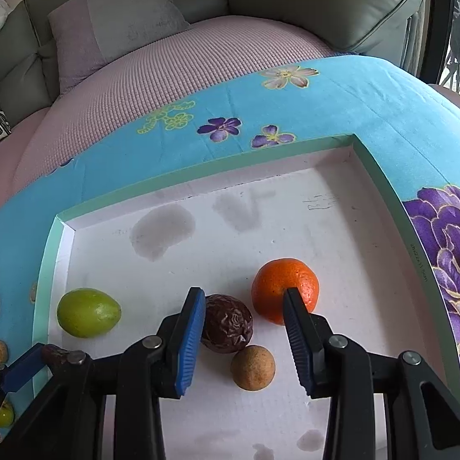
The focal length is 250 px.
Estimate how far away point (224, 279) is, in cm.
17.6
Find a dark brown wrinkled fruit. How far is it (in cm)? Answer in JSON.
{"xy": [227, 323], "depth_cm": 12.9}
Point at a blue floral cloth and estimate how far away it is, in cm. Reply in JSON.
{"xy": [404, 131], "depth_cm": 21.1}
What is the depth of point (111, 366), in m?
0.07
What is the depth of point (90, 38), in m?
0.45
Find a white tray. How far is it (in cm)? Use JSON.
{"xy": [317, 209], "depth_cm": 19.0}
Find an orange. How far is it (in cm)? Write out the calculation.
Location: (280, 274)
Edges: (252, 303), (315, 275)
Size in the image = √((315 - 252)² + (303 - 275)²) = 69 px
Physical size ≈ 3.9 cm
Depth = focal length · physical size / size in the image = 250 · 3.9 / 69 = 14.1 cm
